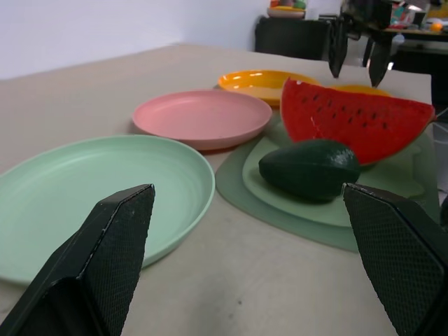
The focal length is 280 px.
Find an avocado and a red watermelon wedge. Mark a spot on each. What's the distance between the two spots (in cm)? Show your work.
Avocado: at (310, 169), depth ≈ 22.6 cm
Red watermelon wedge: at (375, 125), depth ≈ 26.9 cm
Difference in the image plane ≈ 9.0 cm
Depth difference = 26.9 − 22.6 = 4.3 cm
Distance = √(difference in the image plane² + depth difference²) = √(9.0² + 4.3²) = 10.0 cm
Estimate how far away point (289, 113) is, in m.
0.320
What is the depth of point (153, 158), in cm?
30.3
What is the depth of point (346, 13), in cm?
37.7
